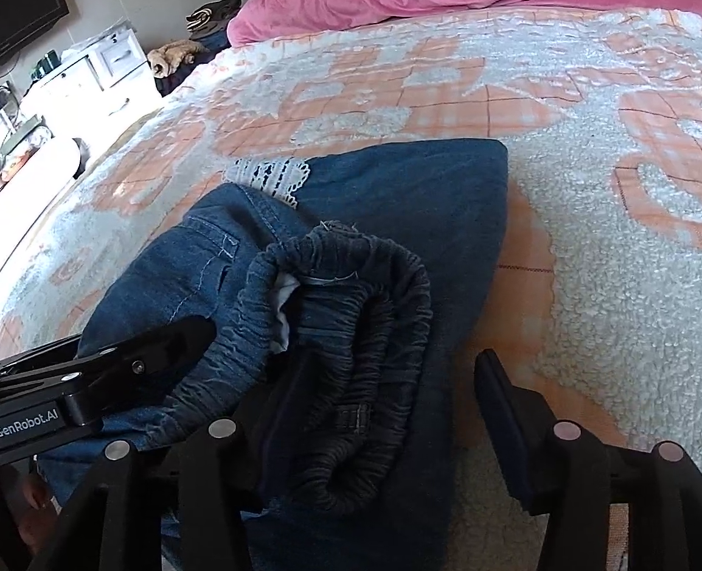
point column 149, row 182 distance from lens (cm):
36.0
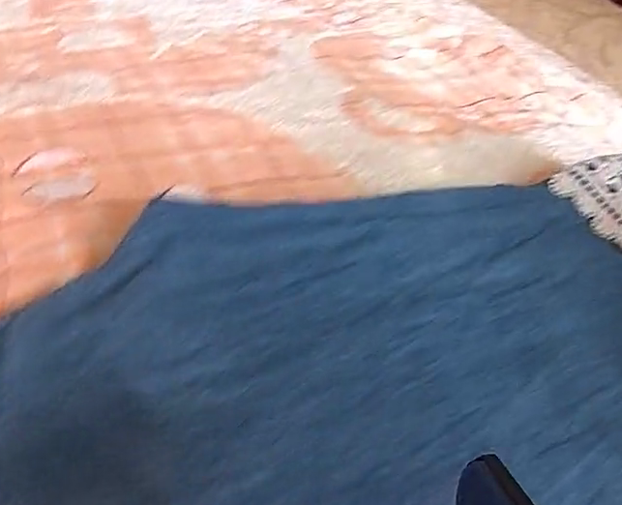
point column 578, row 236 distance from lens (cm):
29.6
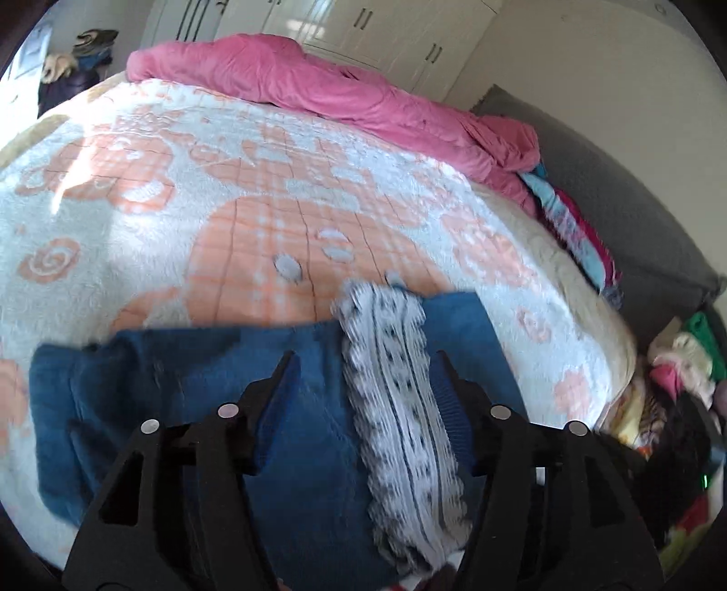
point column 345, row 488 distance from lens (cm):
13.0
